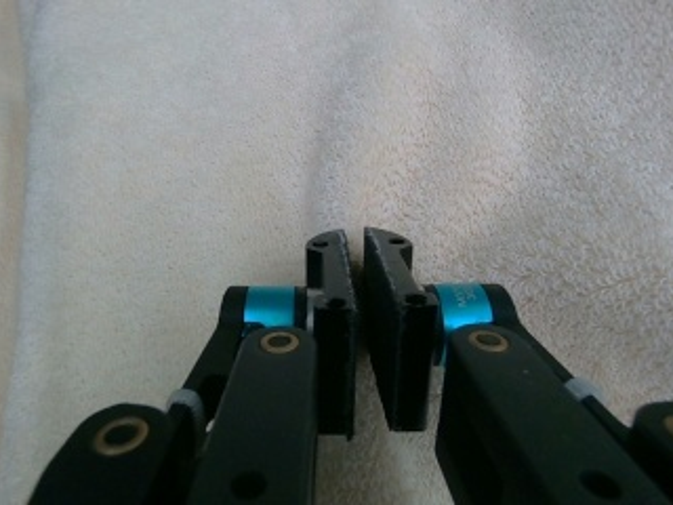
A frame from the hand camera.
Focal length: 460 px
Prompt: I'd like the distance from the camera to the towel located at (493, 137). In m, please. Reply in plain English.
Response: The camera sees the towel located at (493, 137) at a depth of 0.152 meters.

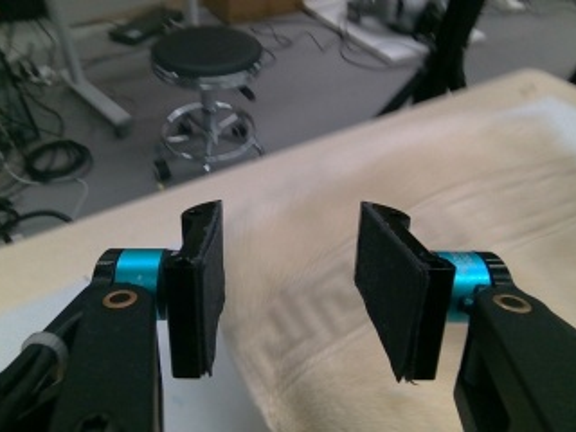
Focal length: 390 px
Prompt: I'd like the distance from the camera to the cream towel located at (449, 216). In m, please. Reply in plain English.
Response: The camera sees the cream towel located at (449, 216) at a depth of 0.368 meters.

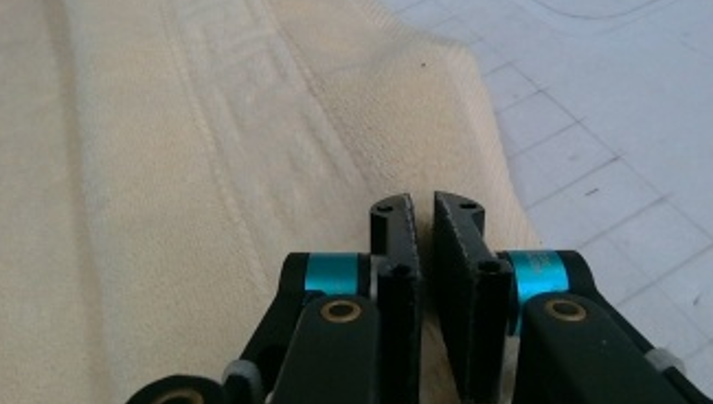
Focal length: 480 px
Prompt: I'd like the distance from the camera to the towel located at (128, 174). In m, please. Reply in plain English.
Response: The camera sees the towel located at (128, 174) at a depth of 0.189 meters.

